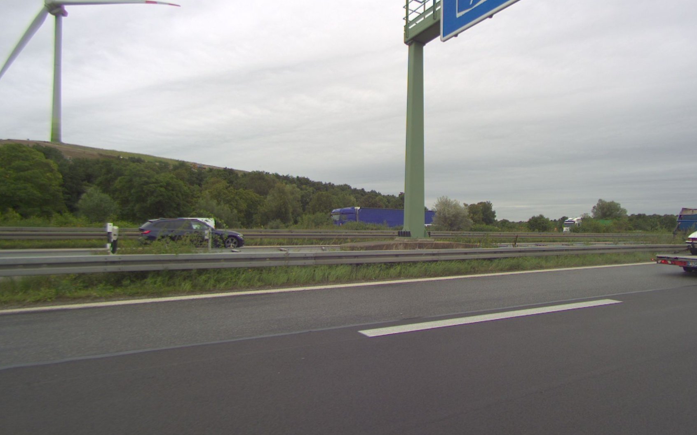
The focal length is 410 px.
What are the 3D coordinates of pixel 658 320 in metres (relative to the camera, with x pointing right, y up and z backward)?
(4.90, -1.57, -6.20)

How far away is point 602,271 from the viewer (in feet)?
40.0

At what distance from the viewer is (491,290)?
848cm

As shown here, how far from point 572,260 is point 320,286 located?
10913mm

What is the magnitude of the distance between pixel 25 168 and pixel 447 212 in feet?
166

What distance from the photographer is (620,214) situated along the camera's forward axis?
55.5 metres

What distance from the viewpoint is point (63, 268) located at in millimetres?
7367

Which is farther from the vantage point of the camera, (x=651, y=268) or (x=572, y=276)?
(x=651, y=268)

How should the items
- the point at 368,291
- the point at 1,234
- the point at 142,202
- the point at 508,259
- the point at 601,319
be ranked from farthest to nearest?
1. the point at 142,202
2. the point at 1,234
3. the point at 508,259
4. the point at 368,291
5. the point at 601,319

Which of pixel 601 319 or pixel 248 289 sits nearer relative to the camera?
pixel 601 319

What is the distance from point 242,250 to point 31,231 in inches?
563

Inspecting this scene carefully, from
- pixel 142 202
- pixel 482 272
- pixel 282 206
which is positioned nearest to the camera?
pixel 482 272

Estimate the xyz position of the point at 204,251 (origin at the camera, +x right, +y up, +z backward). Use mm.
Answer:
(-2971, -683, -8536)

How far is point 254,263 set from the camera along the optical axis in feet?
30.3

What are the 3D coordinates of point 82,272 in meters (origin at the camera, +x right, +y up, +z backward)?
(-5.07, -1.01, -7.97)

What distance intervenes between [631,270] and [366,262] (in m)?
8.78

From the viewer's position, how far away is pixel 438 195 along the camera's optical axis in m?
37.5

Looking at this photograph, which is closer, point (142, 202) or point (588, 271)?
point (588, 271)

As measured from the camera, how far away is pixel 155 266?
26.5 feet

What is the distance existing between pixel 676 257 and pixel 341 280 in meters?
10.1

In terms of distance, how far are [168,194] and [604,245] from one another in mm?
58706

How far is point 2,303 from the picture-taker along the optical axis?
6.64 m

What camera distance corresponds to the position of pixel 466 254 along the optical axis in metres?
12.5
